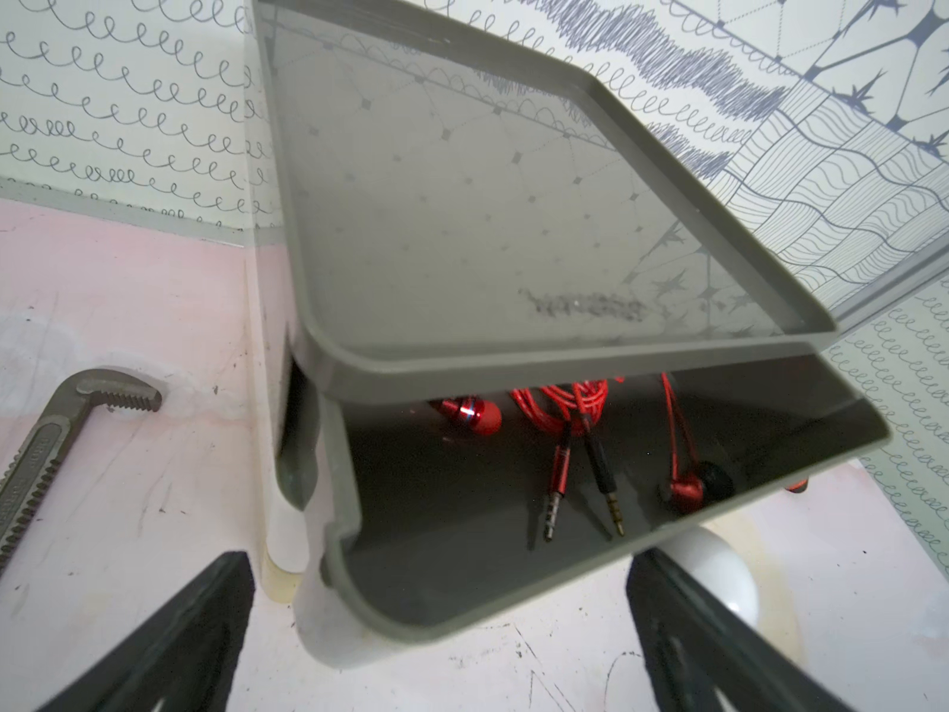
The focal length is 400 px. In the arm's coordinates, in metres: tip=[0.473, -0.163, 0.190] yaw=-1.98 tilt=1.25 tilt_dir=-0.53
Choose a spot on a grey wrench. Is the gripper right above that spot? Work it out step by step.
Grey wrench: at (33, 481)
Going straight down, the gripper lands at: (334, 671)
Error right in the picture ≈ -0.168 m
Error up in the picture ≈ 0.065 m
Picture right, in the arm's axes = (cos(yaw), sin(yaw)) = (cos(-1.98), sin(-1.98)) = (-0.398, -0.917)
Picture up, in the arm's axes = (-sin(yaw), cos(yaw)) = (0.917, -0.398)
Move = error right × picture right + error up × picture up = -0.168 × (-0.398, -0.917) + 0.065 × (0.917, -0.398) = (0.126, 0.128) m
Goal = tip + move = (0.473, -0.163) + (0.126, 0.128) = (0.599, -0.035) m
Distance to move = √(0.126² + 0.128²) = 0.180 m
Lined up (within 0.02 m)? 0.180 ≥ 0.02, so no
